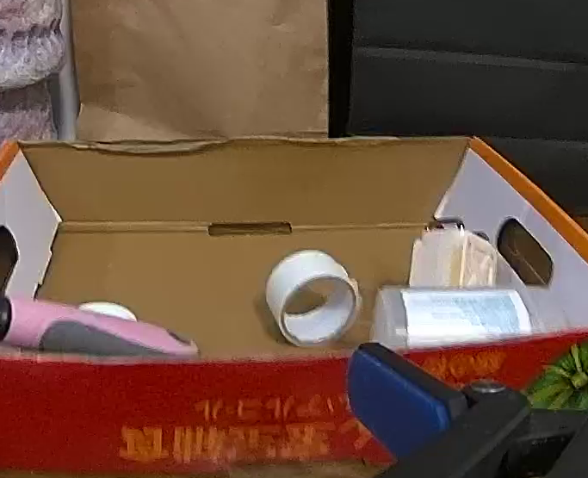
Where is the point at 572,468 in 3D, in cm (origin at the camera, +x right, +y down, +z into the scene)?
(3.9, 3.0, 7.7)

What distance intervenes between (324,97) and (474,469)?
0.43m

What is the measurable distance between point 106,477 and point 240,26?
1.097 ft

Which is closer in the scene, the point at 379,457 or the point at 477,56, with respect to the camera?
the point at 379,457

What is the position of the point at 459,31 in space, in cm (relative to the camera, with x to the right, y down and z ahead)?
(12.5, -14.5, 44.0)

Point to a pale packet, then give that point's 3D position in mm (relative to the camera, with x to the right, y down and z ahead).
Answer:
(450, 258), at (79, 10, 315)

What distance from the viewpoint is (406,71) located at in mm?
448

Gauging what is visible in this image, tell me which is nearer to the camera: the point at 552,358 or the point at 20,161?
the point at 552,358

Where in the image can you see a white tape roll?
(312, 296)

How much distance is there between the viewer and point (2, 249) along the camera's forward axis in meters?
0.32

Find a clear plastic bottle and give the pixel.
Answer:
(450, 313)

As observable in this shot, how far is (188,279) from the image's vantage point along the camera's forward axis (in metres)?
0.39

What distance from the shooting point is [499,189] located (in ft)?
1.33

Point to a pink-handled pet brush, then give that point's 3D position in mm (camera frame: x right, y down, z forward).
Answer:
[10,313], at (-108, 30, 229)

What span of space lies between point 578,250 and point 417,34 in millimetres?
200

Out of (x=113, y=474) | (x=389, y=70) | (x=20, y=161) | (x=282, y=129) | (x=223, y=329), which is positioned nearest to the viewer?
(x=113, y=474)

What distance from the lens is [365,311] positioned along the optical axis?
377 millimetres

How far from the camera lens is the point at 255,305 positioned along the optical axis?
0.38 meters

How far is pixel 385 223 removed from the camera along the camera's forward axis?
0.47 meters

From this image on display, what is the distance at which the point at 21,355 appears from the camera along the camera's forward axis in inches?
8.17

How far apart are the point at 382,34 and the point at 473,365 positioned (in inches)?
10.62
